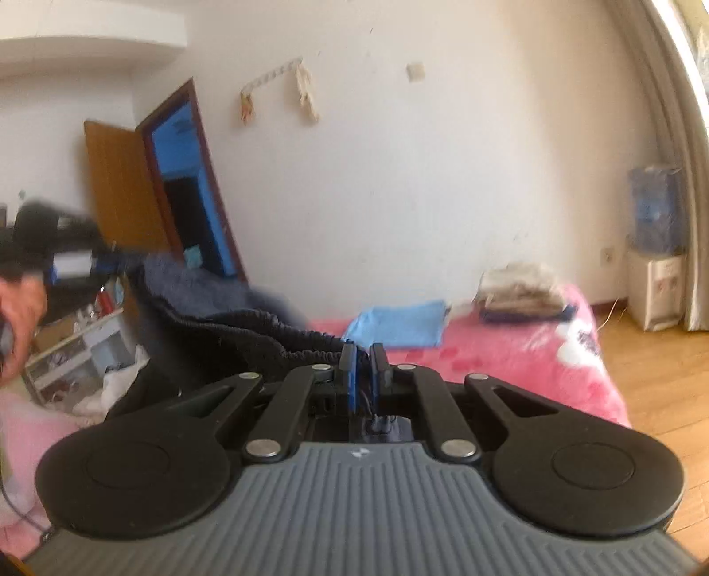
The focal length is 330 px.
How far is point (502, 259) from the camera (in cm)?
149.1
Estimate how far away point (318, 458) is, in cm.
5.5
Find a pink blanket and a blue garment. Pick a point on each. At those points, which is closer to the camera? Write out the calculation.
Pink blanket: at (555, 360), depth ≈ 58.6 cm
Blue garment: at (412, 327), depth ≈ 92.1 cm
Compare the depths: 58.6 < 92.1
Answer: pink blanket
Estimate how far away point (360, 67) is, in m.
1.447
